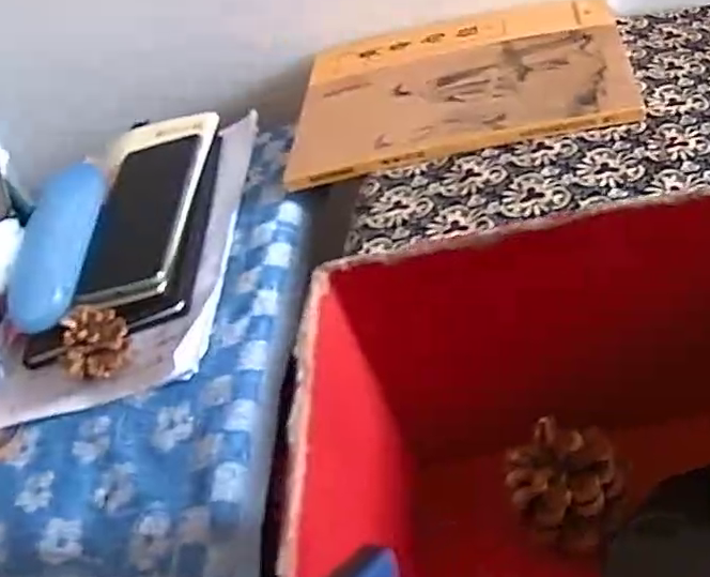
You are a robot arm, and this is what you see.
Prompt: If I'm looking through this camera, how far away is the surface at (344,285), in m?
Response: 0.279 m.

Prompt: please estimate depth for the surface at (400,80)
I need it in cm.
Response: The surface at (400,80) sits about 59.2 cm away.

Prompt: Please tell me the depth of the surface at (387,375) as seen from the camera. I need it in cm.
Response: Somewhere near 31.2 cm.

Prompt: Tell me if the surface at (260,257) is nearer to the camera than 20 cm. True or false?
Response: False.

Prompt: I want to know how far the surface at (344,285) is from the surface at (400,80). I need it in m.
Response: Best guess: 0.350 m.

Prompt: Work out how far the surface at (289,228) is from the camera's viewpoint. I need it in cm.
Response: 55.0 cm, roughly.

